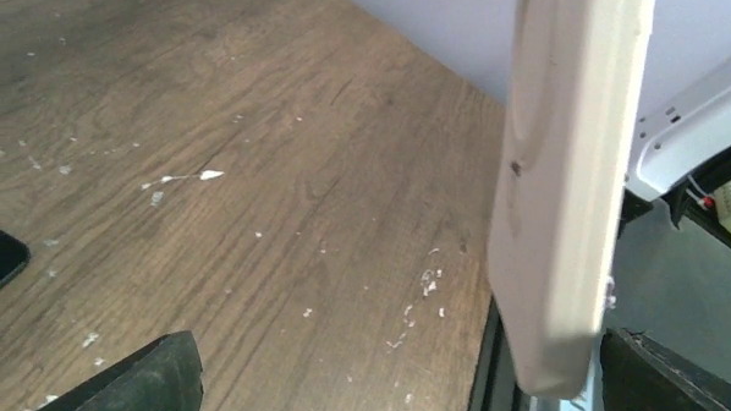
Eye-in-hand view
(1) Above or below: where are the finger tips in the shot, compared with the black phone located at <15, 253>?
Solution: below
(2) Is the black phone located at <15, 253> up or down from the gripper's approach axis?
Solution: down
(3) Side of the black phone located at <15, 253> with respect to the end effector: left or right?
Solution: left
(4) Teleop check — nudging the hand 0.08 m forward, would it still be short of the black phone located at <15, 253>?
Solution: yep
